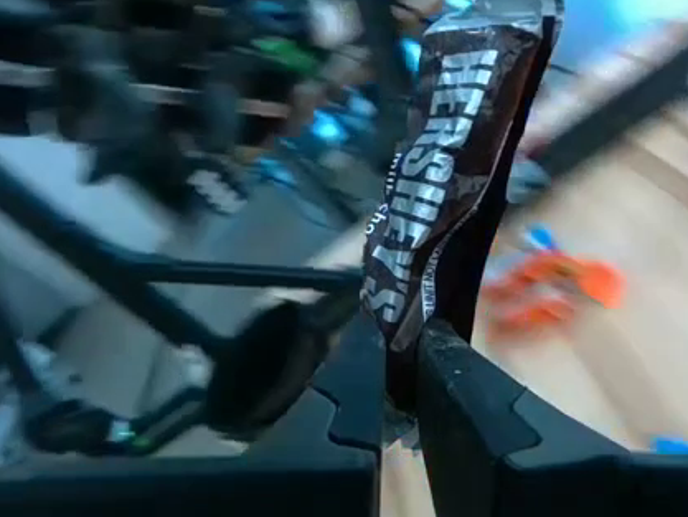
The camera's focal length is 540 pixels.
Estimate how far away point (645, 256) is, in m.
0.46
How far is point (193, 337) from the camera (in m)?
0.64
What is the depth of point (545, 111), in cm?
70.4
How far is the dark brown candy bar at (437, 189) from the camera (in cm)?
10.4
